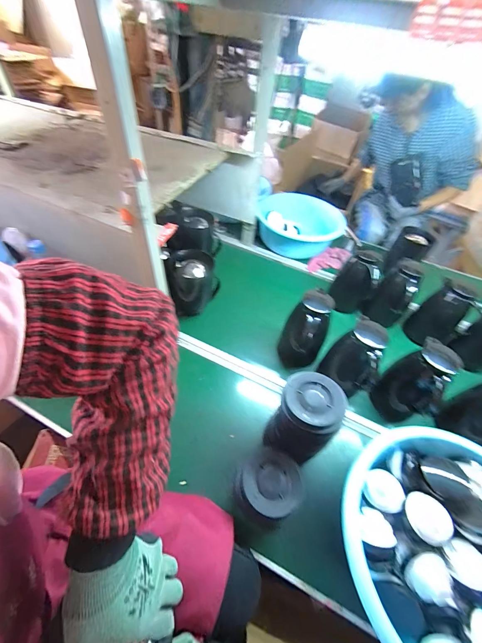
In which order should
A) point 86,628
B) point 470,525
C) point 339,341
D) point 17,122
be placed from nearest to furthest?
point 86,628 → point 470,525 → point 339,341 → point 17,122

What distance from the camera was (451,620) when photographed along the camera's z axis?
1.353 feet

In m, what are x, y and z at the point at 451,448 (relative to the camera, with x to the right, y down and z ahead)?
(0.425, 0.257, 0.533)

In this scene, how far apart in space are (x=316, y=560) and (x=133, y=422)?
22.71 inches

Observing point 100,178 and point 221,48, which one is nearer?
point 100,178

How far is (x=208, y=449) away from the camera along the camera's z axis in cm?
61.5

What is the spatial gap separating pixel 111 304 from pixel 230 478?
1.661ft

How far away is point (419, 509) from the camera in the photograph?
483 mm

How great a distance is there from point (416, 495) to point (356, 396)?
0.269 metres

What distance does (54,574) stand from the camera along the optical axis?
36.0 cm

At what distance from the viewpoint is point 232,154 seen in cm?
87.9

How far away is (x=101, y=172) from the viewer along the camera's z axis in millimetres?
749

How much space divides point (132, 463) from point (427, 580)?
53.4 centimetres

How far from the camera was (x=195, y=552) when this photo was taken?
0.441 metres

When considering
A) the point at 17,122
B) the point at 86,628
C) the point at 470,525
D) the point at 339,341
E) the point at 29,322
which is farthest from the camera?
the point at 17,122

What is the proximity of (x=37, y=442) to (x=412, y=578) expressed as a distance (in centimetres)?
78.7

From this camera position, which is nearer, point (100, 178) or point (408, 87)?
point (100, 178)

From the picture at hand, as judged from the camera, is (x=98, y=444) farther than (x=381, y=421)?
No

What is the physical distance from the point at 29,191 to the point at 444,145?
60.54 inches

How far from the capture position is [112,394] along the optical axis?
0.238 meters

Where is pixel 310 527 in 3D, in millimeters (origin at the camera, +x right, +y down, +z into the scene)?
(153, 454, 582)

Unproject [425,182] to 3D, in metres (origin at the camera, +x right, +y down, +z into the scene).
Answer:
(0.862, -0.650, 1.235)

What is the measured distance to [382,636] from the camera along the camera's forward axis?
37.0 centimetres
